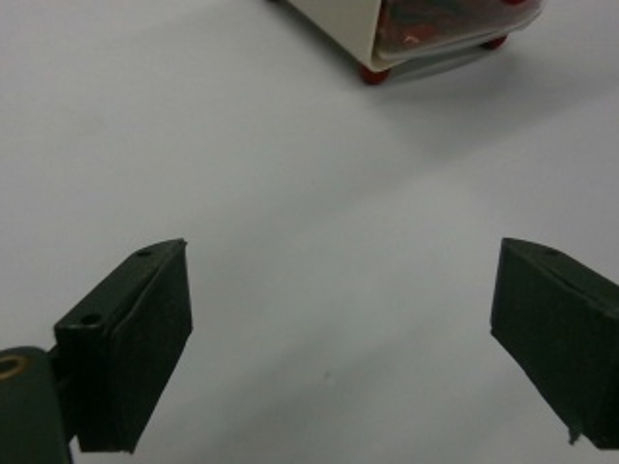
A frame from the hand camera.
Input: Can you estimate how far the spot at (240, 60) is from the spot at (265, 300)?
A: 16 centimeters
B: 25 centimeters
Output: A
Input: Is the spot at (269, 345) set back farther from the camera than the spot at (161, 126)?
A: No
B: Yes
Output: A
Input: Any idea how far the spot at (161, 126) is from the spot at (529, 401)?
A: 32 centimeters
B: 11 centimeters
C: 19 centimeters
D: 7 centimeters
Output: C
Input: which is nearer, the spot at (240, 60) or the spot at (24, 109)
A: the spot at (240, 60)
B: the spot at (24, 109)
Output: B
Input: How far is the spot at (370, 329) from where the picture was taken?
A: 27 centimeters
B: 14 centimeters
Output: B
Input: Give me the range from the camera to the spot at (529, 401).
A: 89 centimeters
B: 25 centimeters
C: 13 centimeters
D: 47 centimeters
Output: C
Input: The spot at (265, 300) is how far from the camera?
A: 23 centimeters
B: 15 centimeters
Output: B
